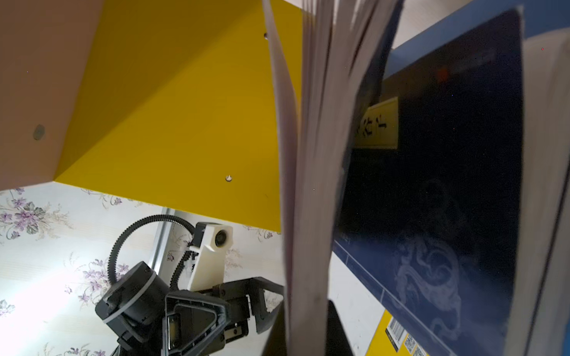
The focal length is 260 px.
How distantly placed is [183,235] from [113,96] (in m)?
0.559

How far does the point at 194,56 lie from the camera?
0.746 feet

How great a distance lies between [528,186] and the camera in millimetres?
83

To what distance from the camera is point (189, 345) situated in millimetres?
271

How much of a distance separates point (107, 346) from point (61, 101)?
2.444 ft

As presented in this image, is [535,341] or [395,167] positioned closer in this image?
[535,341]

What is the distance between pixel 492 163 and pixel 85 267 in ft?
2.777

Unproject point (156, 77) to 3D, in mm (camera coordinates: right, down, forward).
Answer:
(-107, -80, 223)

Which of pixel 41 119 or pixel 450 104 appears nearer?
pixel 450 104

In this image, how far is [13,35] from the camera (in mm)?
146

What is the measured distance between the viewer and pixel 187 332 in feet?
0.932

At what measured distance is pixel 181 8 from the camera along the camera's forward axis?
222 mm

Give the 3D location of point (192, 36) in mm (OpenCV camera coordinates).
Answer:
(-79, -116, 226)

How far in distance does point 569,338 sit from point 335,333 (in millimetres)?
92

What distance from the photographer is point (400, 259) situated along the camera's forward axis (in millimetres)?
141

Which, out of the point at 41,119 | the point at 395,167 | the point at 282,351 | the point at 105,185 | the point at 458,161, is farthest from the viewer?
the point at 105,185

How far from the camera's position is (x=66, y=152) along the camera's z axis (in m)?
0.217

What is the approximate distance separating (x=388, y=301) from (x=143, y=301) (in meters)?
0.336

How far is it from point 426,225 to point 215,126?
185 mm

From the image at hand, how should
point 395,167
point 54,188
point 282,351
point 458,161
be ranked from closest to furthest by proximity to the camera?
point 282,351 → point 458,161 → point 395,167 → point 54,188

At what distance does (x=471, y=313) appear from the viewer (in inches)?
3.83

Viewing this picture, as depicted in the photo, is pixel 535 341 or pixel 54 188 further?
pixel 54 188

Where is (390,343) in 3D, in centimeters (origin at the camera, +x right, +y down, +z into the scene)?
(14.0, 20.4, 34.2)
